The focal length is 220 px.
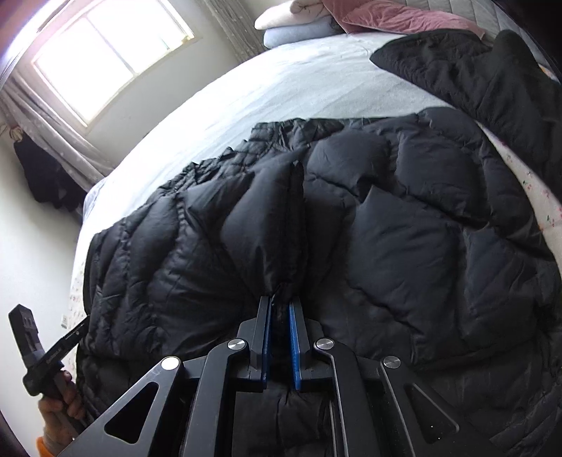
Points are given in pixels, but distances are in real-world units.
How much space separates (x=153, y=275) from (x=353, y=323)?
0.150 m

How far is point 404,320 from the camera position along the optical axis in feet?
0.292

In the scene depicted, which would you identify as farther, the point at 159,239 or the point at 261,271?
the point at 159,239

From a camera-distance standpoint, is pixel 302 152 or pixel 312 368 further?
pixel 302 152

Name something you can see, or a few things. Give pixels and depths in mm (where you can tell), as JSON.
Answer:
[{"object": "black puffer jacket", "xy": [386, 229], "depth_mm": 115}, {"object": "pillows", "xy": [300, 29]}]

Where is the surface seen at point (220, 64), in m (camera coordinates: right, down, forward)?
(-0.571, -1.726, 1.449)

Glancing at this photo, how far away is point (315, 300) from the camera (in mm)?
117

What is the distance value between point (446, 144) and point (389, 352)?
164mm

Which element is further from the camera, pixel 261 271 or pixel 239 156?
pixel 239 156

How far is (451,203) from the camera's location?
0.352ft

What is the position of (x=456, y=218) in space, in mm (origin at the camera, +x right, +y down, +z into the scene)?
(112, -19, 104)

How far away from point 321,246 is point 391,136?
121 mm

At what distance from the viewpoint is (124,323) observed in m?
0.146

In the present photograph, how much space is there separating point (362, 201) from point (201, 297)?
123 millimetres

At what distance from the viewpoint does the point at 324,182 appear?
0.510 feet

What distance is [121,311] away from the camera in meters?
0.152

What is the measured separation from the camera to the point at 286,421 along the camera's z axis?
89mm

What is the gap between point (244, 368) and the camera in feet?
0.220
